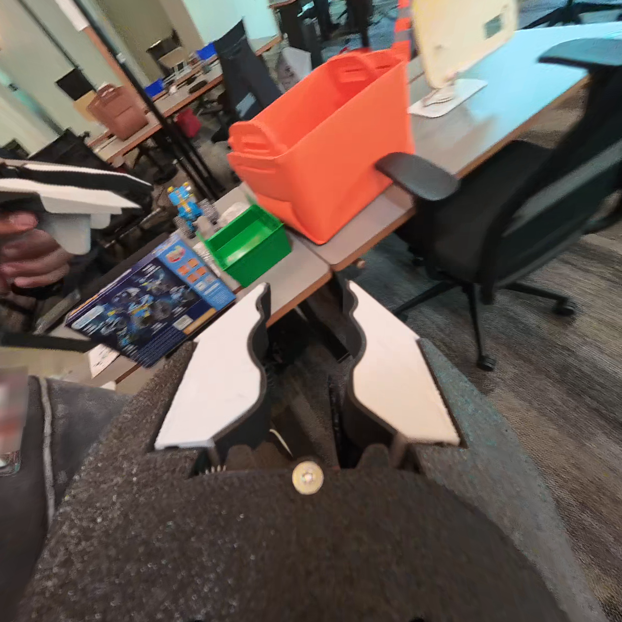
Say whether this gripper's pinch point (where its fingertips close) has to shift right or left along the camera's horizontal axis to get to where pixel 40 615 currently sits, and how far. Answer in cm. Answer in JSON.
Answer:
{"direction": "left", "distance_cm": 4.0}

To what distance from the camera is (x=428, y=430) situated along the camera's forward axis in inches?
2.52

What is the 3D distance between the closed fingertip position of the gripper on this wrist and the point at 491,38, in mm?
1180

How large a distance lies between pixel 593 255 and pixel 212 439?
1.683m

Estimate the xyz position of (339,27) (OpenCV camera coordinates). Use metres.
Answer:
(0.482, -4.816, 4.436)

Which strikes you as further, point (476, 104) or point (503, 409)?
point (503, 409)

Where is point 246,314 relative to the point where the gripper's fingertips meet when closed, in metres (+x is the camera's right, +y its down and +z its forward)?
(-0.025, 0.016, -0.046)

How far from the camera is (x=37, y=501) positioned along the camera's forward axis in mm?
198

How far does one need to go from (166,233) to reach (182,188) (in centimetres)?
23.7

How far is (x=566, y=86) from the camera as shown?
2.494 ft

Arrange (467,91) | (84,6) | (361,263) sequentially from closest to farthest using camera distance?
(361,263) < (467,91) < (84,6)

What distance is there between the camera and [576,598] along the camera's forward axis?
41 millimetres

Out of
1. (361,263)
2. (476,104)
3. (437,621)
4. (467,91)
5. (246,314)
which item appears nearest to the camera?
(437,621)

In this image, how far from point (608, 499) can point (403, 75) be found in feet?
4.248

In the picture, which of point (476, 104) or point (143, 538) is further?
point (476, 104)

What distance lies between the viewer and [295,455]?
113.5 cm

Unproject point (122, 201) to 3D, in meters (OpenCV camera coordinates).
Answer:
(-0.163, -0.095, 0.227)

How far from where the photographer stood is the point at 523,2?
2.546 metres

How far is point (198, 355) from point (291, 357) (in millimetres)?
1318

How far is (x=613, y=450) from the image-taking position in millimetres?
815

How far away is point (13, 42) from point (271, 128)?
6.970 metres

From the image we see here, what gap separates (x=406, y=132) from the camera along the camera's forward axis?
0.707 m

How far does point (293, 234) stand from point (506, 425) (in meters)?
0.831

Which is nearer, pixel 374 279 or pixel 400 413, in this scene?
pixel 400 413

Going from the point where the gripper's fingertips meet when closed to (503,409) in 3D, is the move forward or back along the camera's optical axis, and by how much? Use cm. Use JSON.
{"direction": "forward", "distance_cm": 81.3}

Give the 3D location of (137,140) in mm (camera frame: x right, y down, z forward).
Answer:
(-1431, -1402, 2148)

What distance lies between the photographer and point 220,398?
7.2 cm
